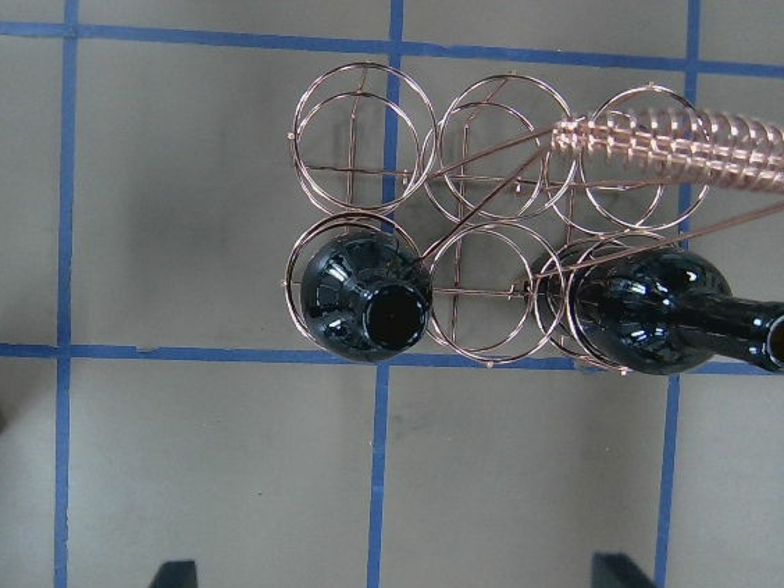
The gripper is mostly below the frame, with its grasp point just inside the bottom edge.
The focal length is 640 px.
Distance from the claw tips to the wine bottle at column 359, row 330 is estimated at 4.4 in.
